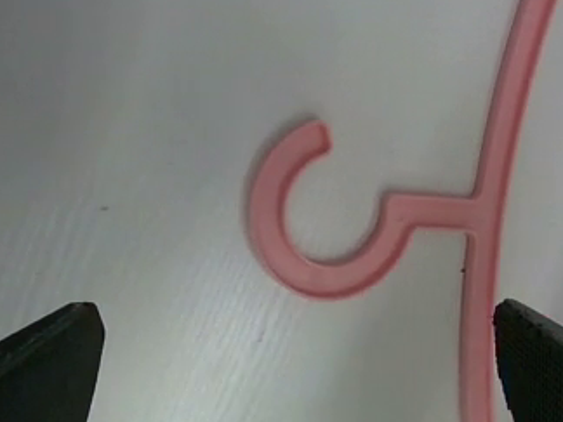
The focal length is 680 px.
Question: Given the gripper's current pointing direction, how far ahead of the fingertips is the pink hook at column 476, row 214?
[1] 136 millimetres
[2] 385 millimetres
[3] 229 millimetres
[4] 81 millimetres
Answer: 1

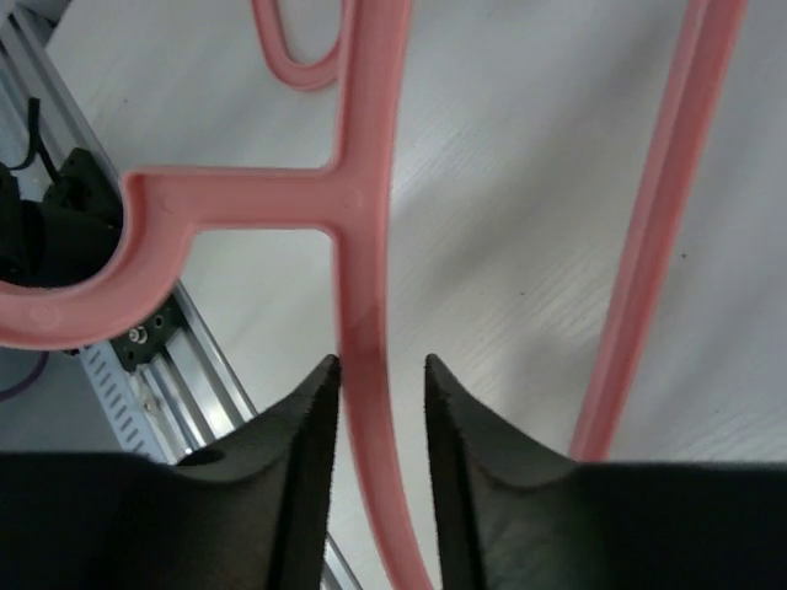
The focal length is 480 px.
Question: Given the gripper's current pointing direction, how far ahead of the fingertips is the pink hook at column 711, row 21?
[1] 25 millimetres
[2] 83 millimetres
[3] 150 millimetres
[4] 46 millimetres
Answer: 3

